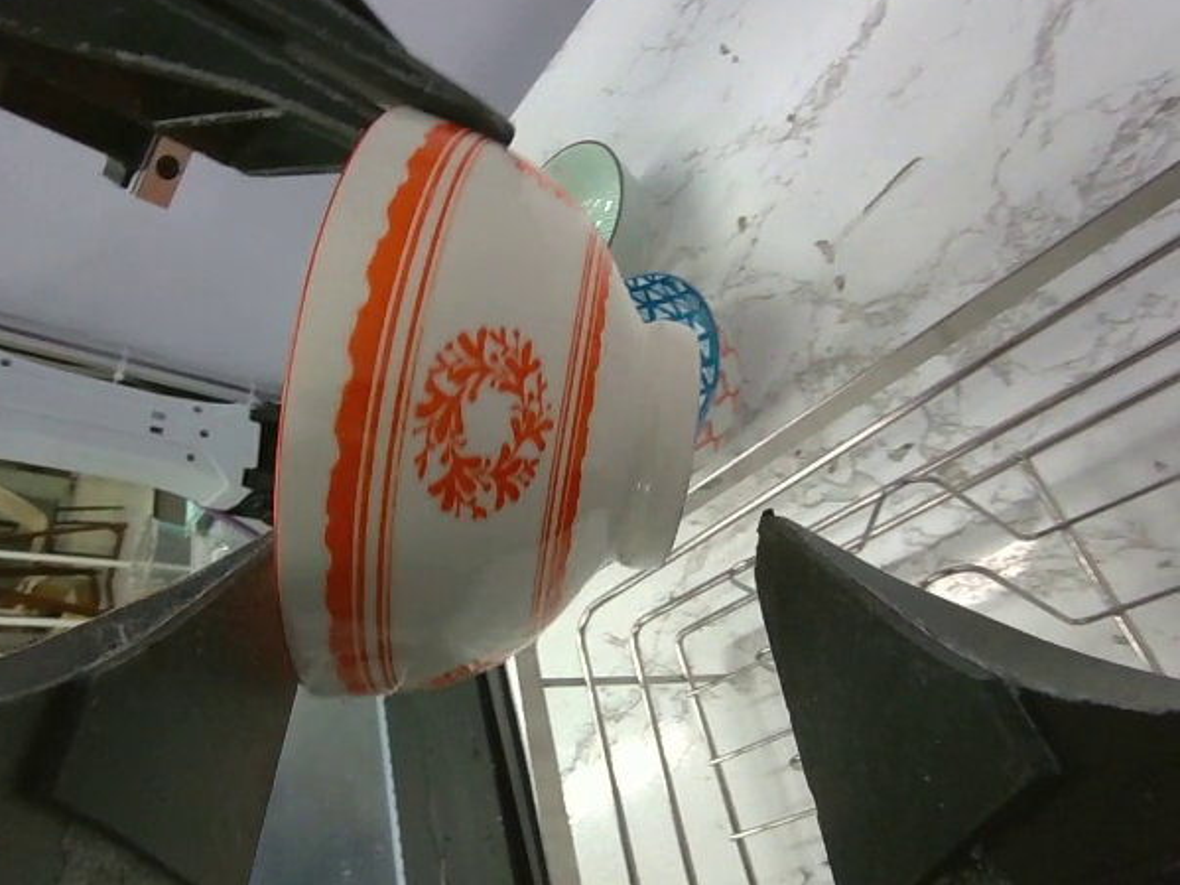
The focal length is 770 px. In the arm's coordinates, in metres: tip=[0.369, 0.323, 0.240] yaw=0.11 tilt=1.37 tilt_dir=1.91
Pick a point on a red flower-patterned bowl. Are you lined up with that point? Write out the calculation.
Red flower-patterned bowl: at (485, 436)
Where the gripper would land if lowered vertically: (985, 636)
Gap right in the image ≈ 0.028 m (as if seen from straight overhead; perspective puts the point's pixel left of the landing spot)
Gap up in the image ≈ 0.002 m
Image right, in the arm's axes = (cos(yaw), sin(yaw)) = (cos(0.11), sin(0.11)) = (0.994, 0.110)
Image up, in the arm's axes = (-sin(yaw), cos(yaw)) = (-0.110, 0.994)
Move = gap right × image right + gap up × image up = 0.028 × (0.994, 0.110) + 0.002 × (-0.110, 0.994) = (0.028, 0.005) m
Goal = tip + move = (0.369, 0.323) + (0.028, 0.005) = (0.397, 0.328) m
Length of the move = √(0.028² + 0.005²) = 0.028 m
Lined up (within 0.02 m)? 0.028 ≥ 0.02, so no
